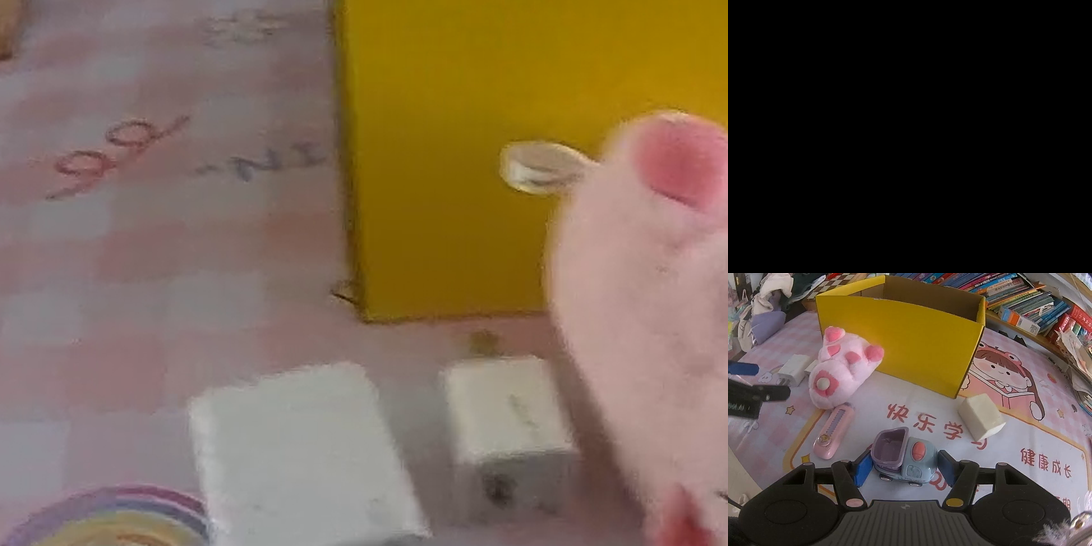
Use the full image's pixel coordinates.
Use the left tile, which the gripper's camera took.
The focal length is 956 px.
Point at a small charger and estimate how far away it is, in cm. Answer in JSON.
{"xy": [513, 454], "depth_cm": 20.5}
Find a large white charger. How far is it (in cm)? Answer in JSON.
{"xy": [301, 483], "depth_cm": 19.9}
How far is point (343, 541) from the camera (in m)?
0.19
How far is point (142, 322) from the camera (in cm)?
27.2
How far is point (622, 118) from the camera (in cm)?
22.1
